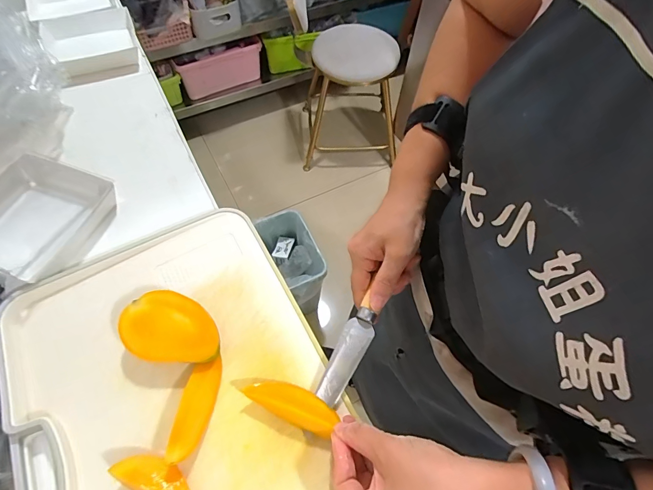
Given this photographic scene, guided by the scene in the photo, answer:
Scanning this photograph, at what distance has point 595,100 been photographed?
18.8 centimetres

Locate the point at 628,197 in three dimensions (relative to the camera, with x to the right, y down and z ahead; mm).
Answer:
(147, -23, 178)

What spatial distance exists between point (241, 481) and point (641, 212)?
1.079 ft

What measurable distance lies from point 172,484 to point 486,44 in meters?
0.460

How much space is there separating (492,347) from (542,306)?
42 millimetres

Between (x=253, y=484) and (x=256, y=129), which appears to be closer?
(x=253, y=484)

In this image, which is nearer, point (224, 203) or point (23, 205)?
point (23, 205)

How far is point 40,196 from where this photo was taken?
0.468 meters

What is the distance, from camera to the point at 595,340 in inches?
7.78

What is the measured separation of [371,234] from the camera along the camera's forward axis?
0.342 meters

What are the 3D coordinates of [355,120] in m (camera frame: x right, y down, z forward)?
(0.154, -0.661, 1.941)

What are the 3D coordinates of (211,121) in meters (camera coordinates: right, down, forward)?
(-0.572, -0.617, 1.818)

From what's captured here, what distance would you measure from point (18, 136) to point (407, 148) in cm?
52.3

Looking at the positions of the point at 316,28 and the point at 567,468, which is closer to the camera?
the point at 567,468

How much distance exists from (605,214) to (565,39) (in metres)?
0.098

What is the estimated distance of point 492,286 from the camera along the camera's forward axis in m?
0.251

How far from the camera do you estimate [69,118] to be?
0.540 metres

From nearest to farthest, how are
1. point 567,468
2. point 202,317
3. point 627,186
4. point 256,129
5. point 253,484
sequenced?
point 627,186 → point 567,468 → point 253,484 → point 202,317 → point 256,129

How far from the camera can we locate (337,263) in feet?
4.947

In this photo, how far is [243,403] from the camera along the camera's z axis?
1.073ft

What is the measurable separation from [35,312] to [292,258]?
83.0 centimetres

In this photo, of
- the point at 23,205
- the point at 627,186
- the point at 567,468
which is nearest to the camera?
the point at 627,186

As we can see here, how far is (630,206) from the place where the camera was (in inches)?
7.00
